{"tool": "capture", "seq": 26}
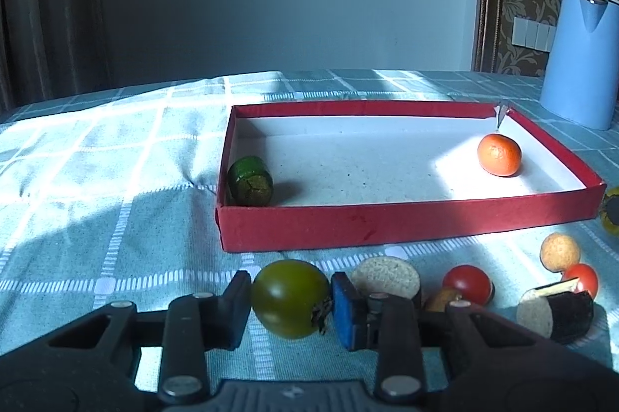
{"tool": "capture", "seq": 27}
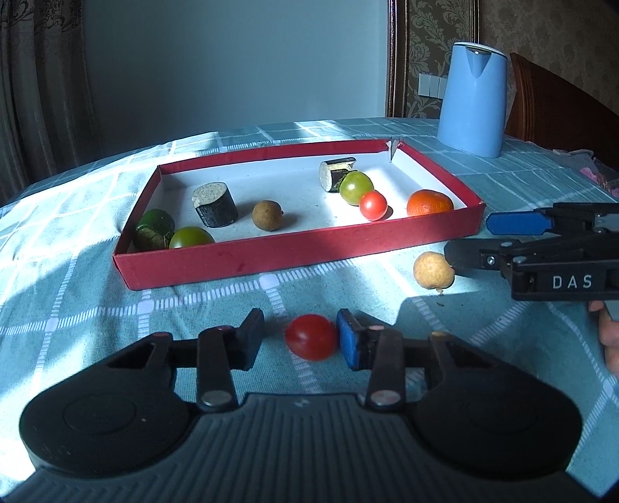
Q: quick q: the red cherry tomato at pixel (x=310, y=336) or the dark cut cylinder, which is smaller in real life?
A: the red cherry tomato
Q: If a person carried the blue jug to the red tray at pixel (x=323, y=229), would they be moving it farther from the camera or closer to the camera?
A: closer
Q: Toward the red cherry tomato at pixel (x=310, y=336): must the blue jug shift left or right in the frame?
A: left
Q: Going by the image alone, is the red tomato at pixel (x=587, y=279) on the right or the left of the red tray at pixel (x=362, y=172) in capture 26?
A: right
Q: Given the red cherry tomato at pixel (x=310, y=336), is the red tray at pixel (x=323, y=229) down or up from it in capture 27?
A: up
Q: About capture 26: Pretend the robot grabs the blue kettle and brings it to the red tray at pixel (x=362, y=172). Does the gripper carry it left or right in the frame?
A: left
